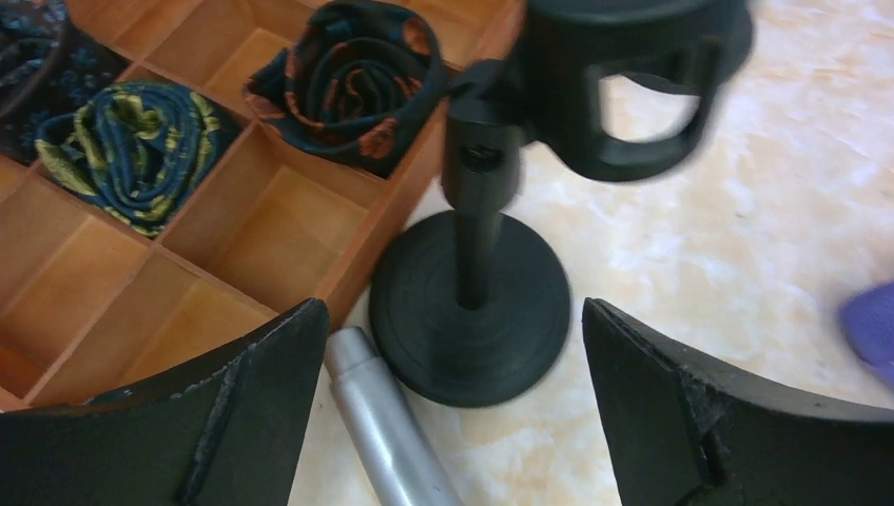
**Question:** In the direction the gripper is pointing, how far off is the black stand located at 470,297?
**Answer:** Looks like 4.7 cm.

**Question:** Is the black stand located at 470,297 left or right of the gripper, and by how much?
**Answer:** That's 0.8 cm to the right.

